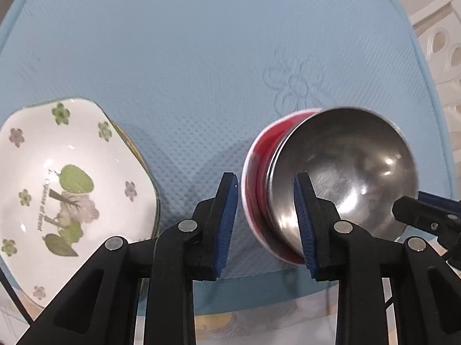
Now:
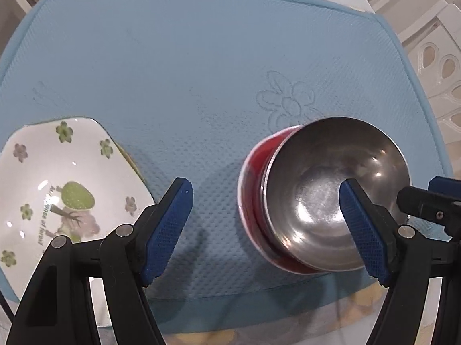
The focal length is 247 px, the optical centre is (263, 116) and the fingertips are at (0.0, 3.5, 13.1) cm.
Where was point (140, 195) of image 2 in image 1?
[140, 180]
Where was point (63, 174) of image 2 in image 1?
[61, 157]
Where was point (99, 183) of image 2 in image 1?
[98, 167]
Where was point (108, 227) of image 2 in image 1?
[108, 212]
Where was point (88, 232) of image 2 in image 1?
[87, 217]
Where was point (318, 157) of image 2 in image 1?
[324, 146]
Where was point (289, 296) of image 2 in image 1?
[287, 281]
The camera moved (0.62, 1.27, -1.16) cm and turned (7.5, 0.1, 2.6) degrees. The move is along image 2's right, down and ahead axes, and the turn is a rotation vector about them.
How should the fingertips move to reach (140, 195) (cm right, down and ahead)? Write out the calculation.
Match in image 1: (140, 180)
Lens distortion: too large to triangulate
Depth by eye ≈ 17.1 cm
Right of the camera ≈ -9.8 cm
Down from the camera ≈ 6.3 cm
From the fingertips = (right, down, depth) − fingertips = (-9.8, 6.3, 17.1) − (0.0, 3.5, 13.1) = (-9.8, 2.8, 4.0) cm
Between the fingers? no
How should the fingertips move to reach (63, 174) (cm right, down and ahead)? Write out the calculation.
Match in image 1: (61, 157)
Lens distortion: too large to triangulate
Depth by eye ≈ 17.1 cm
Right of the camera ≈ -18.9 cm
Down from the camera ≈ 5.5 cm
From the fingertips = (right, down, depth) − fingertips = (-18.9, 5.5, 17.1) − (0.0, 3.5, 13.1) = (-18.9, 2.0, 4.0) cm
Between the fingers? no
